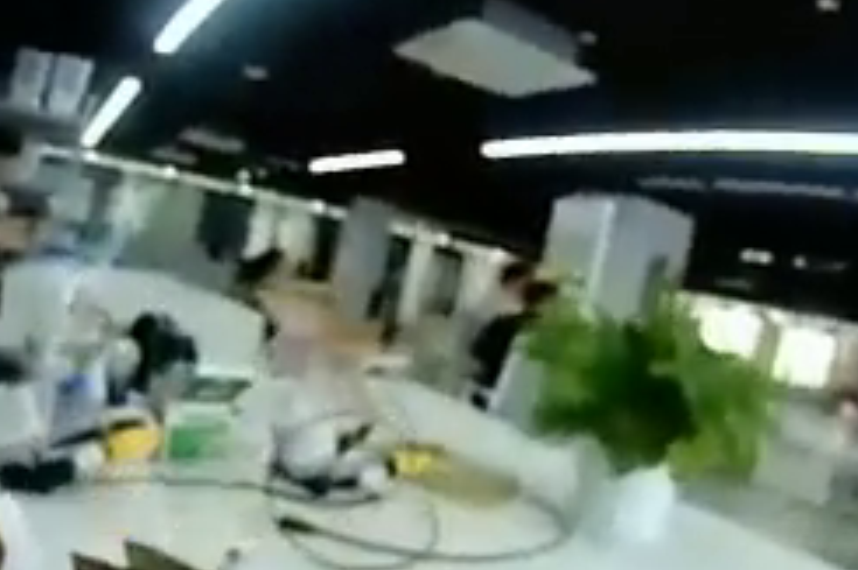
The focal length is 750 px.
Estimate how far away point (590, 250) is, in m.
5.807
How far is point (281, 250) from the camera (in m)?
5.568
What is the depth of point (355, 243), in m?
5.664
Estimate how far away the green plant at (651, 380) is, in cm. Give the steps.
Actual size ≈ 20.5 cm
Edge pixels: (651, 309), (651, 466)
Size in pixels = 466 − 309 = 157 px
Distance from the camera = focal length × actual size ÷ size in pixels = 750 × 20.5 ÷ 157 = 97.9 cm
